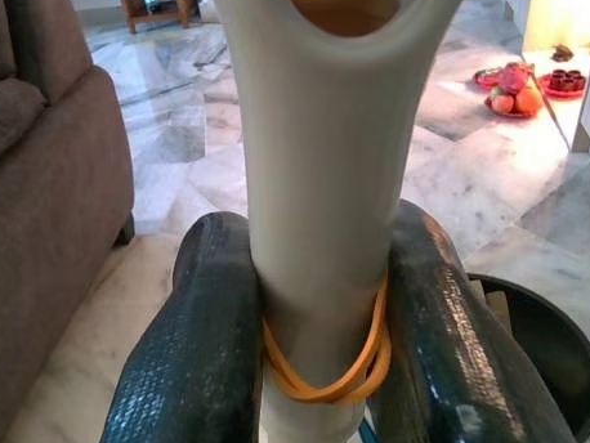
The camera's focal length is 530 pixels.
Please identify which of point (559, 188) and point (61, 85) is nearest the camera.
Looks like point (61, 85).

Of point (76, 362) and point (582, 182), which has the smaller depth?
The closer one is point (76, 362).

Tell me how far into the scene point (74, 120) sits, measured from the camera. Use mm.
It's 994 mm away.

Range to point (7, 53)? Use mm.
Looks like 893 mm.

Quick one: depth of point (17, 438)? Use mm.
Roughly 961 mm from the viewpoint.

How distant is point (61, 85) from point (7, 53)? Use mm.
Roughly 110 mm in a straight line.

